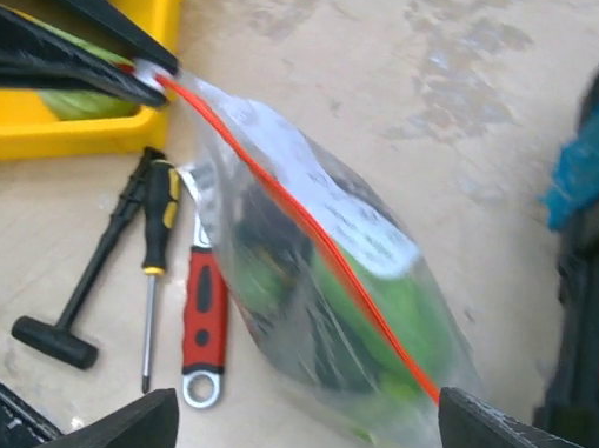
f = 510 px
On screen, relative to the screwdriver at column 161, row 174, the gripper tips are lower.
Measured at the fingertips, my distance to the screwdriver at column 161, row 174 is 347 mm.
